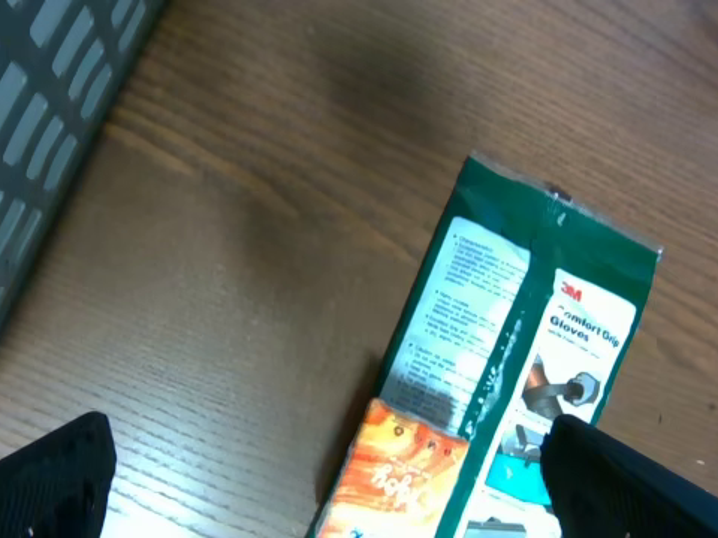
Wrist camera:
Give the depth of the spot at pixel (168,336) relative to the camera. Measure in cm.
25.6

Quick one: depth of the spot at pixel (628,100) in cm?
33.4

55 centimeters — is the spot at pixel (123,371) closer than that to the camera?
yes

The spot at pixel (66,154) or the spot at pixel (587,278): which one is farther away from the camera?
spot at pixel (587,278)

Hey, which is nearer the camera, the spot at pixel (456,120) or the spot at pixel (136,313)?
spot at pixel (136,313)

How far is it from the spot at pixel (136,313) over to the spot at pixel (628,100) in cm?
33.7

